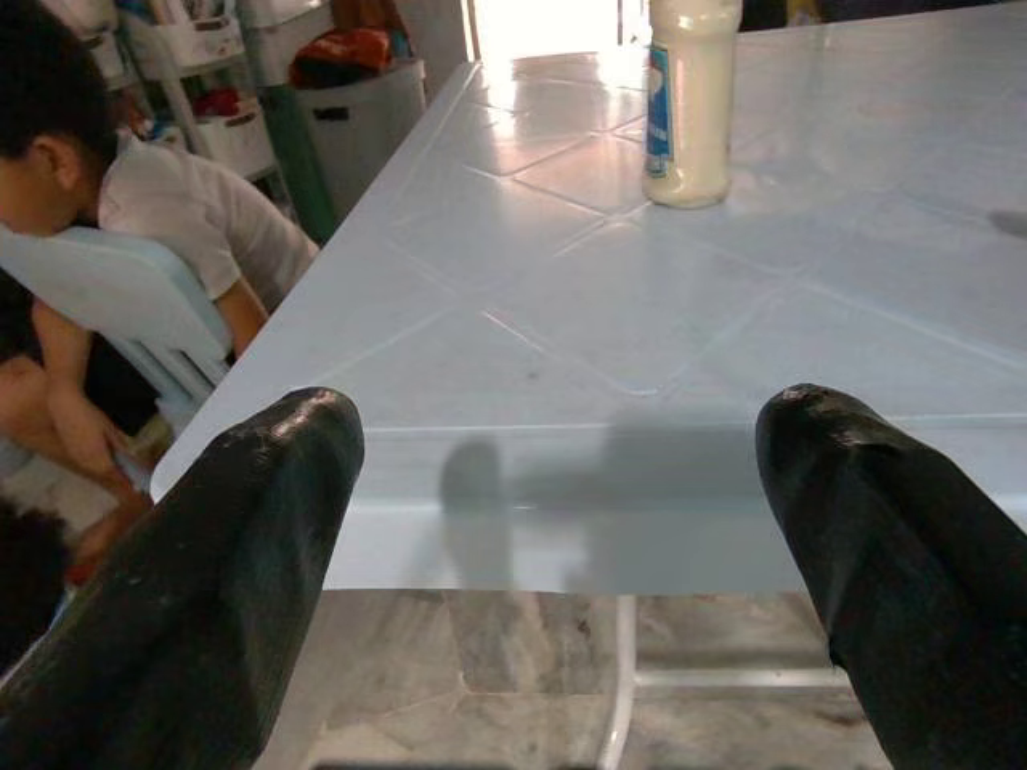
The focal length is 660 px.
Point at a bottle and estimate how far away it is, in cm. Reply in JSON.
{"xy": [690, 97], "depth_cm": 31.8}
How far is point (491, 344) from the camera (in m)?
0.265
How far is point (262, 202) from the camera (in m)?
0.912
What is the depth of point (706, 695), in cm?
84.7
